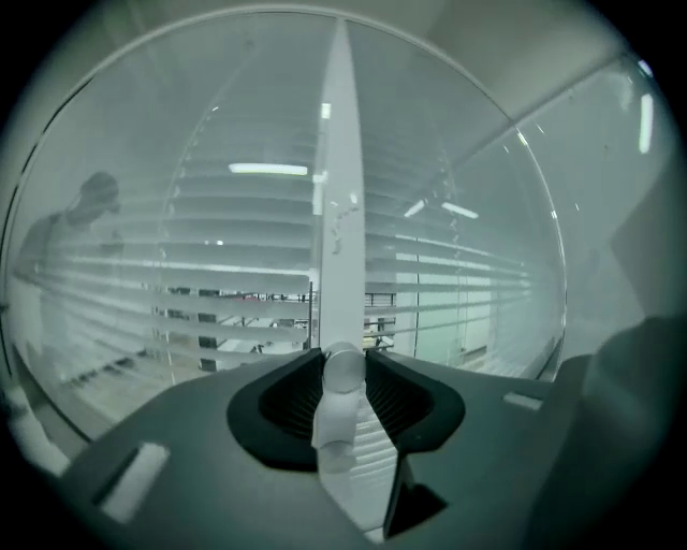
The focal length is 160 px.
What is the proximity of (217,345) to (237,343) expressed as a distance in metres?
0.018

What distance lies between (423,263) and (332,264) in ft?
0.374

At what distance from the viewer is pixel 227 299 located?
0.109m

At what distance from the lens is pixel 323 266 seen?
4.25 inches

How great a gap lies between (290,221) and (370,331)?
11.7cm

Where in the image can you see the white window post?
(342,194)

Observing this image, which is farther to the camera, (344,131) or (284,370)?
(344,131)

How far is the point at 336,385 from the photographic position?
3.67 inches

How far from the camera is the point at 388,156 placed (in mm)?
174

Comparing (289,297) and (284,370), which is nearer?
(284,370)

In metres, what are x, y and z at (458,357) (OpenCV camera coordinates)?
(0.154, 0.112, 0.175)

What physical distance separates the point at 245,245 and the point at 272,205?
39 mm

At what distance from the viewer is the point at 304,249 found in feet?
0.411

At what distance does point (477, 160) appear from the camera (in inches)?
9.78

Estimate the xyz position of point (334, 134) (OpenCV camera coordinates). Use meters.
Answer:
(-0.008, -0.131, 0.127)

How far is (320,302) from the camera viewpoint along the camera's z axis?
10.5 centimetres

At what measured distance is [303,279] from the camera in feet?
0.404
